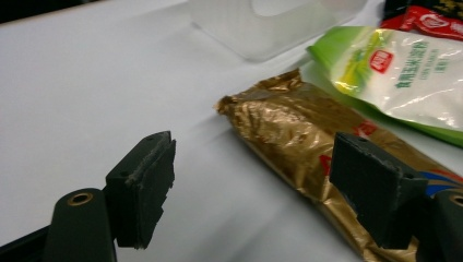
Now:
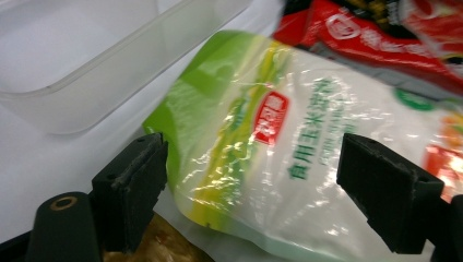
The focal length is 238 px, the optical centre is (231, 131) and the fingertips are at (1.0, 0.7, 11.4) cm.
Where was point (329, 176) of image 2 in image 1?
[428, 84]
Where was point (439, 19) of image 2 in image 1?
out of view
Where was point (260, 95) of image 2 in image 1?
[372, 50]
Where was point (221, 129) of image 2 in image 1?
[349, 60]
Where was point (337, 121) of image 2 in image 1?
[433, 61]
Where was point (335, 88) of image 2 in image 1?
[430, 46]
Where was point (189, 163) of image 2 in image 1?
[332, 69]
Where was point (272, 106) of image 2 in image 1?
[381, 56]
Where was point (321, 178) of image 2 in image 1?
[421, 85]
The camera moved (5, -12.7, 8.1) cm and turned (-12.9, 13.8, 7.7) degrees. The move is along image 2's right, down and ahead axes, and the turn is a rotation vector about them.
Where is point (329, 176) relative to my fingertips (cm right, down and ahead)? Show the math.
Match in image 1: (428, 84)
Lens distortion: small
Corrected for the turn = (428, 84) rotated by (12.9, -13.8, -7.7) degrees = (346, 15)
Parallax in y = 15 - 176 = -161 px
Pixels from centre = 15 - 131 = -116 px
Depth = (focal length * move down - pixels from centre * move ahead) / parallax = (238 * (-12.7) - (-116) * 8.1) / (-161) = (-3022.6 - (-939.6)) / (-161) = -2083 / (-161) = 12.9 cm
Right of the camera = (x - centre x) * depth / focal length = (329 - 231) * 12.9 / 238 = 5.3 cm
Down from the camera = (y - centre y) * depth / focal length = (176 - 131) * 12.9 / 238 = 2.4 cm
Offset = (right, down, depth) - fingertips = (5.3, 2.4, 12.9) - (1.0, 0.7, 11.4) = (4.3, 1.7, 1.5) cm
Between the fingers? no
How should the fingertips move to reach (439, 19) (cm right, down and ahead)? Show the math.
Match in image 1: out of view, so can't triangulate
Depth ≈ 23.0 cm
Right of the camera ≈ 20.3 cm
Down from the camera ≈ -10.9 cm
Offset = (right, down, depth) - fingertips = (20.3, -10.9, 23.0) - (1.0, 0.7, 11.4) = (19.3, -11.6, 11.6) cm
Between the fingers? no
